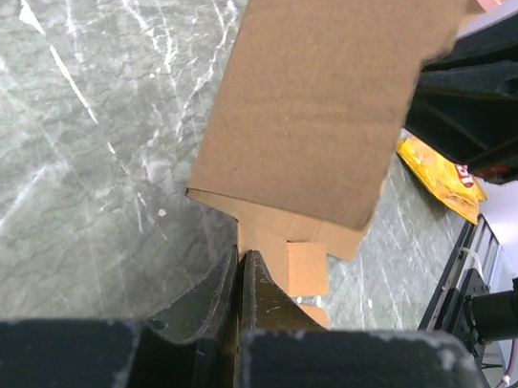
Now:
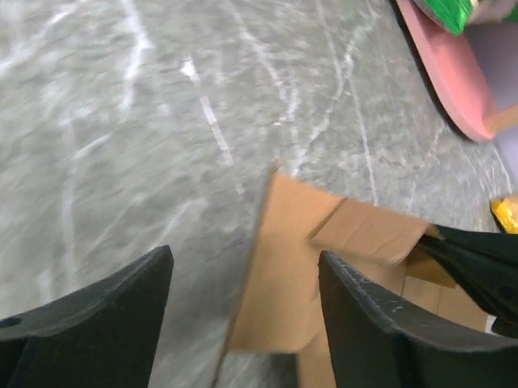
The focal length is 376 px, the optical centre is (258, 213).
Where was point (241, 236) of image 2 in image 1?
[117, 199]
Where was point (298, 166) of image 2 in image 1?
[181, 120]
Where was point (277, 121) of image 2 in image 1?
[151, 73]
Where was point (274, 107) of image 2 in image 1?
[146, 58]
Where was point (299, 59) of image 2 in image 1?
[172, 6]
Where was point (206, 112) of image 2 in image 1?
[59, 65]
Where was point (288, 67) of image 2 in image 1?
[158, 14]
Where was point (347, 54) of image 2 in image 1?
[229, 1]
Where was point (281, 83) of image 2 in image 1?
[152, 32]
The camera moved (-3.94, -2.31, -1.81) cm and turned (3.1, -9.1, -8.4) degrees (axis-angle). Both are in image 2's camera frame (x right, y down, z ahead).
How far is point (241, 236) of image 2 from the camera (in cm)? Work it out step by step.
In image 1: (117, 199)
Lens distortion: small
With the camera's turn undone = (117, 199) rotated by (-3.1, 9.1, 8.4) degrees = (184, 204)
Shift in x = 184 - 241 = -57 px
Pixels from centre = 184 - 258 = -74 px
Depth = (focal length * move right - pixels from centre * move ahead) / shift = (376 * (-3.94) - (-74) * (-1.81)) / (-57) = (-1481.44 - 133.94) / (-57) = -1615.38 / (-57) = 28.3 cm
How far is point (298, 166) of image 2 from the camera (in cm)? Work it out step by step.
In image 1: (181, 120)
Lens distortion: small
With the camera's turn undone = (181, 120) rotated by (-3.1, 9.1, 8.4) degrees = (255, 137)
Shift in x = 255 - 298 = -43 px
Pixels from centre = 255 - 258 = -3 px
Depth = (focal length * move right - pixels from centre * move ahead) / shift = (376 * (-3.94) - (-3) * (-1.81)) / (-43) = (-1481.44 - 5.43) / (-43) = -1486.87 / (-43) = 34.6 cm
